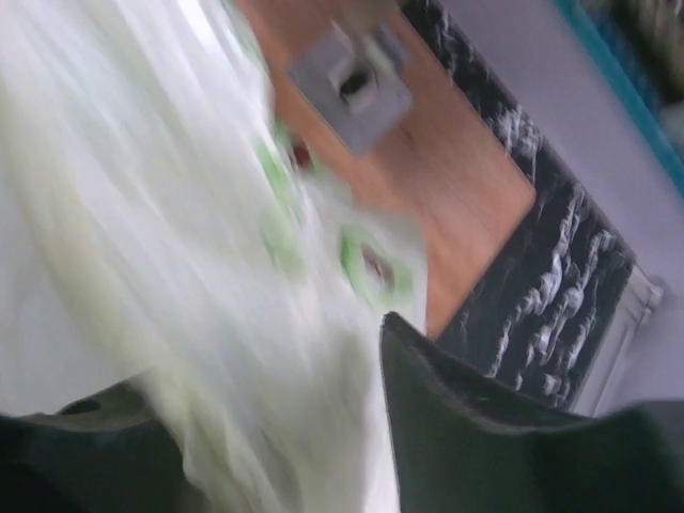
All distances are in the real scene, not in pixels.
### The spot at pixel x=342, y=187 is how far from the spot at pixel x=639, y=205?
around 39.0 cm

### Determine whether the spot at pixel x=572, y=335 is positioned at a distance of less than 30 cm from the camera.
no

### What's the z-distance of the spot at pixel x=557, y=227 from the camera?
around 56.1 cm

### Need to know the nearer one: the spot at pixel x=342, y=187 or the spot at pixel x=558, y=316.
the spot at pixel x=342, y=187

### Compute the depth of the spot at pixel x=486, y=366 in camera coordinates.
around 47.3 cm

### Say the depth of the spot at pixel x=639, y=205.
around 57.1 cm

### What's the distance from my viewpoint to the spot at pixel x=481, y=35?
around 53.0 cm

### Could you tell me how far apart the spot at pixel x=481, y=35 and the spot at pixel x=558, y=316 really are?
around 33.0 cm

